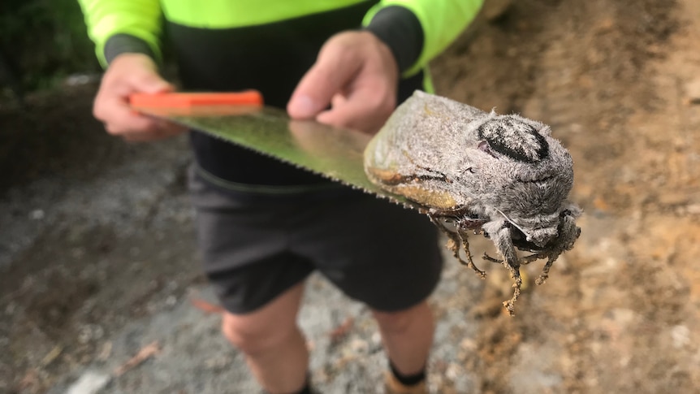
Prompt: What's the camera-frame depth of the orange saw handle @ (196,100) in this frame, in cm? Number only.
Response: 85.1

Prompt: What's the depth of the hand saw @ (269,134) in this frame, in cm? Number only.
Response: 77.3

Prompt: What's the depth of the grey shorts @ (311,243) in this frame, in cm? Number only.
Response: 103.0

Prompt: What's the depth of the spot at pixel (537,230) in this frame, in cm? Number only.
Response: 52.0

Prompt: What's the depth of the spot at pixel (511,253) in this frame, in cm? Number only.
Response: 52.2

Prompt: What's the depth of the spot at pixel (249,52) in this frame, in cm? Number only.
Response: 93.2

